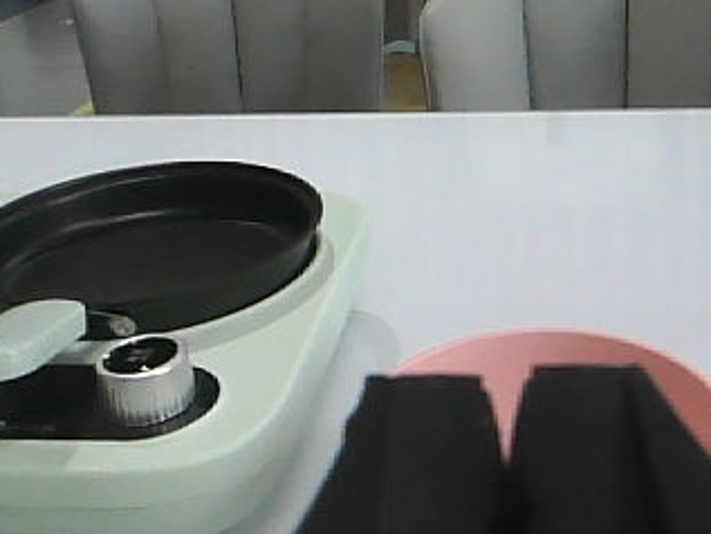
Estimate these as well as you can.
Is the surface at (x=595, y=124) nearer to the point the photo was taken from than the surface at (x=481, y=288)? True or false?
False
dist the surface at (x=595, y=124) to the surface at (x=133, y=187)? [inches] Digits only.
16.1
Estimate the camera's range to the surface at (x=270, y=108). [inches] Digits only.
73.5
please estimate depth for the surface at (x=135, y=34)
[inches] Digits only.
69.3
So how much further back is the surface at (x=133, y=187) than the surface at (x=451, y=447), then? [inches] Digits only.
19.6
